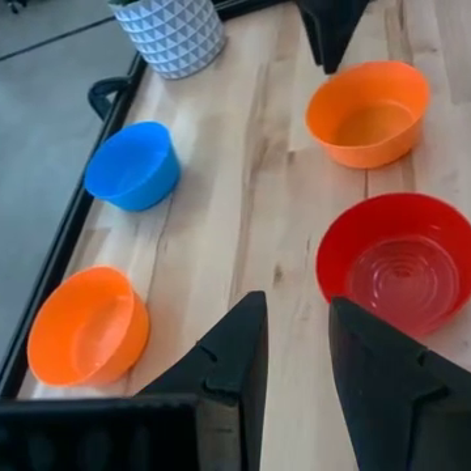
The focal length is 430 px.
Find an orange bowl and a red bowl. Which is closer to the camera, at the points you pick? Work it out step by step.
Orange bowl: at (90, 329), depth ≈ 44.1 cm
Red bowl: at (398, 257), depth ≈ 36.0 cm
Depths: 36.0 < 44.1
Answer: red bowl
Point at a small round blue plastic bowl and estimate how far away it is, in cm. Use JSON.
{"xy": [124, 170], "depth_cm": 55.2}
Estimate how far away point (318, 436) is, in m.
0.312
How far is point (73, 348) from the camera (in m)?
0.431
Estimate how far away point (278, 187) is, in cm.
45.8
